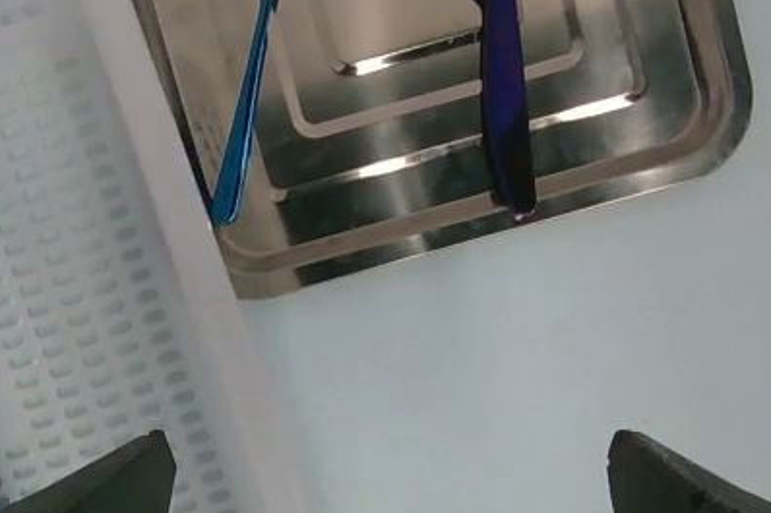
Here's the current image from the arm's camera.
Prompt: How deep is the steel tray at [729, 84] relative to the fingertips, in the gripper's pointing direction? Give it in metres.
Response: 0.224 metres

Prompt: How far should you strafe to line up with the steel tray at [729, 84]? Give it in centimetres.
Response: right: 15.0 centimetres

